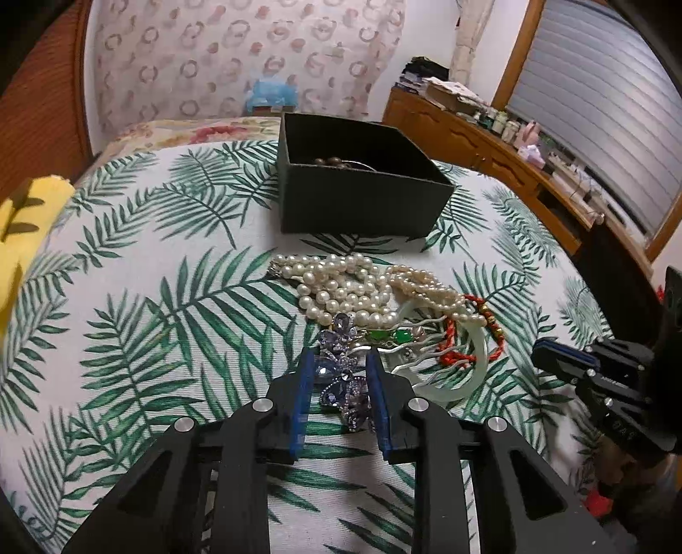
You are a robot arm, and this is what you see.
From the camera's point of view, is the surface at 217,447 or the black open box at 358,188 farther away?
the black open box at 358,188
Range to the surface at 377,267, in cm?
17.6 centimeters
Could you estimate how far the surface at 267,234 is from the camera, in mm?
183 millimeters
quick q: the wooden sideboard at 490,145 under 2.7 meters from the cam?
yes
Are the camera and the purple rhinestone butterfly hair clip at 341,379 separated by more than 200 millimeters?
no
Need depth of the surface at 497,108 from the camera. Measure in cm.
130.6 centimeters
